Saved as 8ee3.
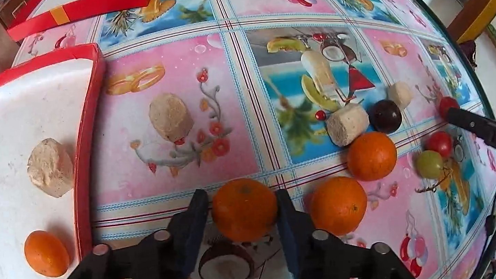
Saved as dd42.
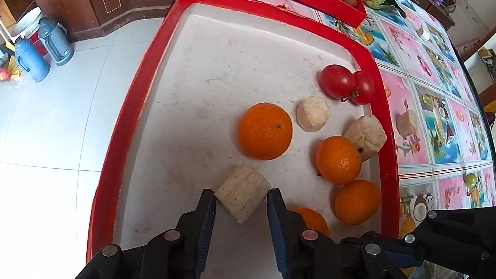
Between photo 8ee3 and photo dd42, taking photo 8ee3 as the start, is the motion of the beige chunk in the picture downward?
Yes.
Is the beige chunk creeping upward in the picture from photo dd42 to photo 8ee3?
Yes.
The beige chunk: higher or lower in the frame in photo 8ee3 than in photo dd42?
Higher.
